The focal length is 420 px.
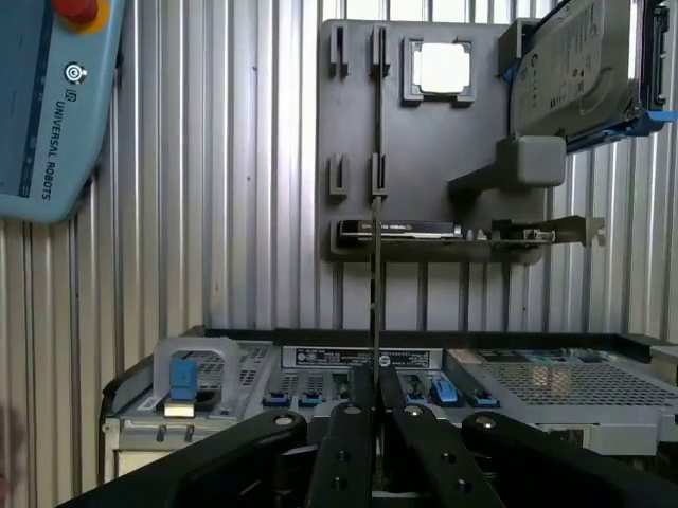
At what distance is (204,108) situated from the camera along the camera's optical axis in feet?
1.239

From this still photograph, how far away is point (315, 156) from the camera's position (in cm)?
38.2

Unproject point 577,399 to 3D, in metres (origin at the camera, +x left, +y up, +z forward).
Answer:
(-0.150, -0.088, 0.258)

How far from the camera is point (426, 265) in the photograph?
389 mm

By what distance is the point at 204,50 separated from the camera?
378mm

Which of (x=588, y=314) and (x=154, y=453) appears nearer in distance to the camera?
(x=154, y=453)

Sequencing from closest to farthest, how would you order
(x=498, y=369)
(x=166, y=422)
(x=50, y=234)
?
(x=166, y=422), (x=498, y=369), (x=50, y=234)

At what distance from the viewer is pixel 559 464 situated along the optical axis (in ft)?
0.277

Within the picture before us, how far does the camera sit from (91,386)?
37.9cm

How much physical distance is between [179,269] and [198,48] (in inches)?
7.90

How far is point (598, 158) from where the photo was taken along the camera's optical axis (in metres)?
0.394

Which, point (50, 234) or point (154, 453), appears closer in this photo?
point (154, 453)

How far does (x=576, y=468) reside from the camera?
0.268ft

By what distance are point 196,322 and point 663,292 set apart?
1.463 ft

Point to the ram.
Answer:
[376, 274]

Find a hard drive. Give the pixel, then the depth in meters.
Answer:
(577,69), 0.279 meters

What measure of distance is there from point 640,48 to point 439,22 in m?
0.188

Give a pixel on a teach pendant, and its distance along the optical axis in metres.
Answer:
[47, 105], 0.330 metres

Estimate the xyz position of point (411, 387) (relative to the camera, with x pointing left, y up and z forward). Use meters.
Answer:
(-0.058, -0.102, 0.329)

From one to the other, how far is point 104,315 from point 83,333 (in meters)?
0.026
